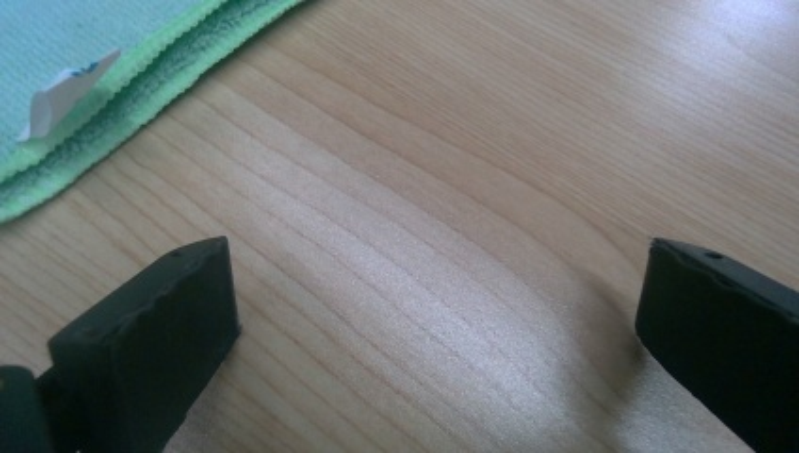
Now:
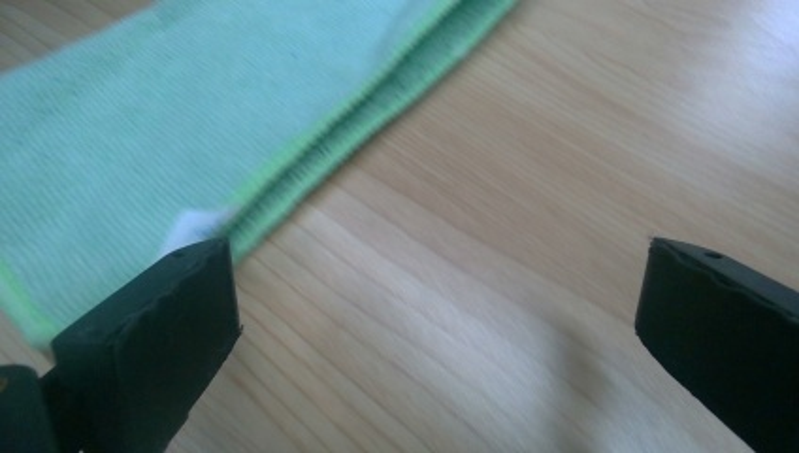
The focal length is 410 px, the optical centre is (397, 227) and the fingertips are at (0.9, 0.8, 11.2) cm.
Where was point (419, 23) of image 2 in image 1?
out of view
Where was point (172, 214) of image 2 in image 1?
[49, 76]
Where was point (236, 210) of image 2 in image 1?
[126, 73]
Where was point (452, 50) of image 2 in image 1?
out of view
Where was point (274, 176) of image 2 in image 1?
[174, 43]
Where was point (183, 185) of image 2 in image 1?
[64, 47]
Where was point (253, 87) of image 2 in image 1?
out of view
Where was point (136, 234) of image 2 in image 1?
[8, 98]
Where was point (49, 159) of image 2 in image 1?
out of view
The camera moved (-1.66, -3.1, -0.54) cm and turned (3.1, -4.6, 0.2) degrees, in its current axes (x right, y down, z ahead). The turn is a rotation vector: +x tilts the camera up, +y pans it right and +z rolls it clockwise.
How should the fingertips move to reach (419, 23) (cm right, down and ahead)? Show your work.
Match in image 1: out of view, so can't triangulate
Depth ≈ 16.1 cm
Right of the camera = (x - centre x) * depth / focal length = (419 - 397) * 16.1 / 410 = 0.9 cm
Down from the camera = (y - centre y) * depth / focal length = (23 - 227) * 16.1 / 410 = -8.0 cm
From the fingertips = (right, down, depth) - fingertips = (0.9, -8.0, 16.1) - (0.9, 0.8, 11.2) = (0.0, -8.8, 4.9) cm
If I closed now, would that point be between the fingertips? no
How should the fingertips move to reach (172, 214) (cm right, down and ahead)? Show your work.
Match in image 1: (49, 76)
Lens distortion: small
Corrected for the turn = (49, 76) rotated by (-3.1, 4.6, -0.2) degrees = (107, 110)
Shift in y = 110 - 214 = -104 px
Pixels from centre = 110 - 227 = -117 px
Depth = (focal length * move down - pixels from centre * move ahead) / shift = (410 * (-3.1) - (-117) * (-0.54)) / (-104) = (-1271 - 63.18) / (-104) = -1334.18 / (-104) = 12.8 cm
Right of the camera = (x - centre x) * depth / focal length = (172 - 397) * 12.8 / 410 = -7.0 cm
Down from the camera = (y - centre y) * depth / focal length = (214 - 227) * 12.8 / 410 = -0.4 cm
From the fingertips = (right, down, depth) - fingertips = (-7.0, -0.4, 12.8) - (0.9, 0.8, 11.2) = (-7.9, -1.2, 1.6) cm
If I closed now, would that point be between the fingertips? no
